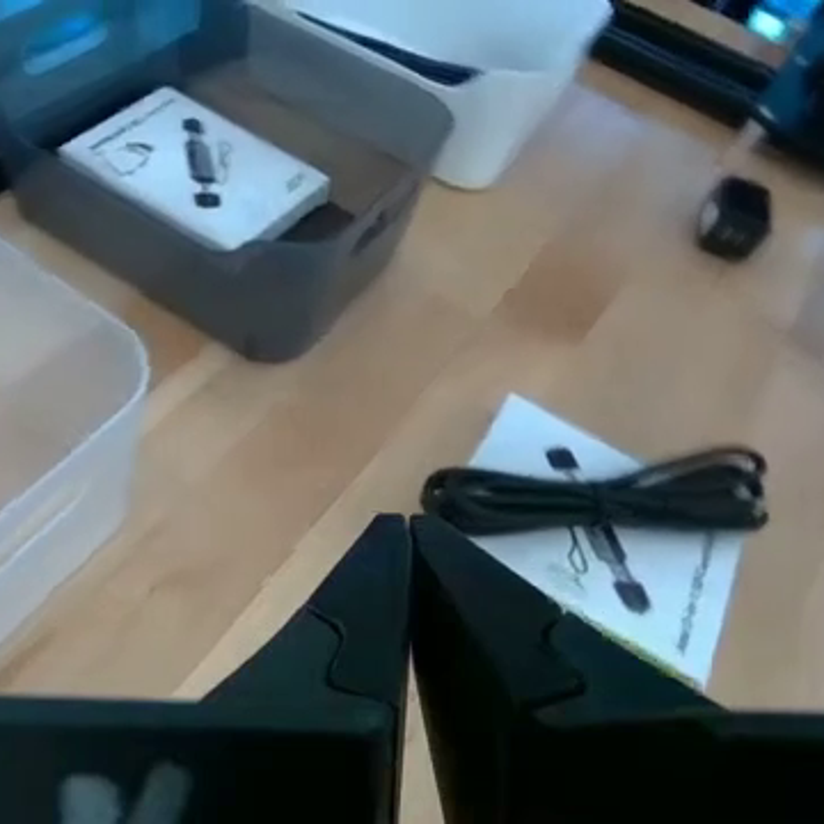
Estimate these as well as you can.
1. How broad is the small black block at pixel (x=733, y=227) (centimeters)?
4.0 cm.
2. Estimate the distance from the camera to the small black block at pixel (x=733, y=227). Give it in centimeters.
43.5 cm.
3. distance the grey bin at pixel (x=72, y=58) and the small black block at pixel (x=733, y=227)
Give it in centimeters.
38.2 cm.
